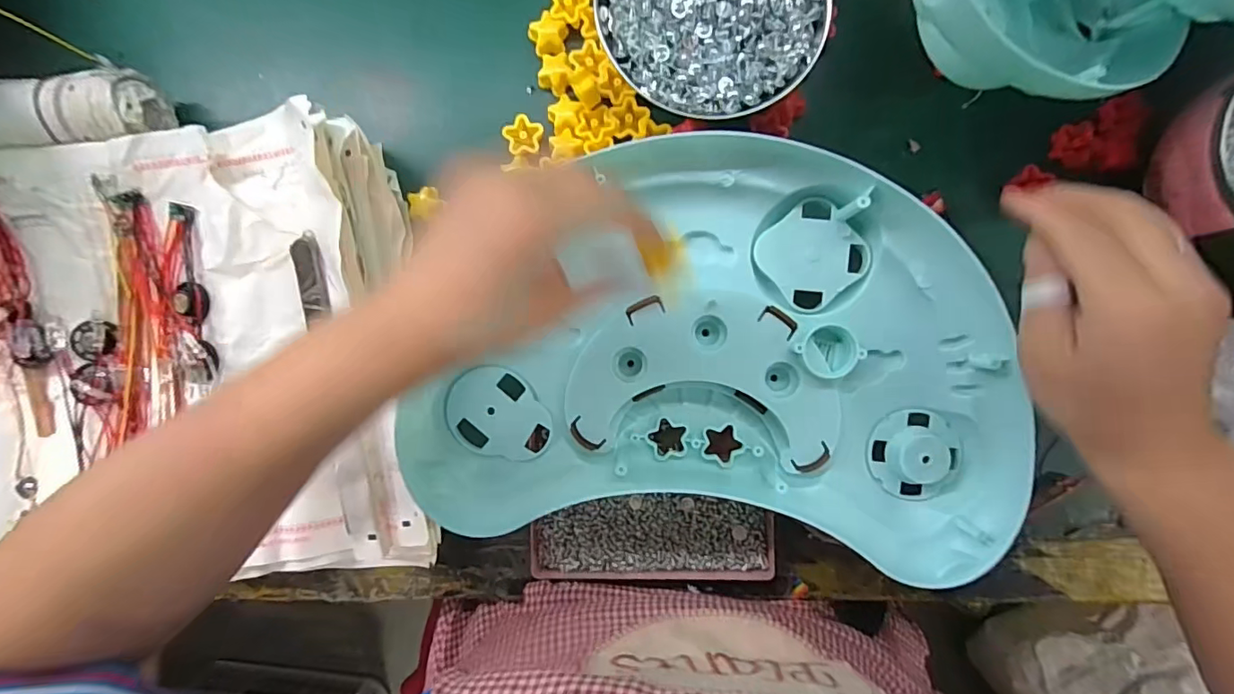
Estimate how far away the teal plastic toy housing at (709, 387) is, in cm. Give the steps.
Endpoints: (396, 410), (1033, 410)
Real span ≈ 37.1 cm
Apparent span = 1033 - 396 = 637 px
Focal length ≈ 520 px
Distance from the camera = focal length · real span / apparent span = 520 · 37.1 / 637 = 30.3 cm
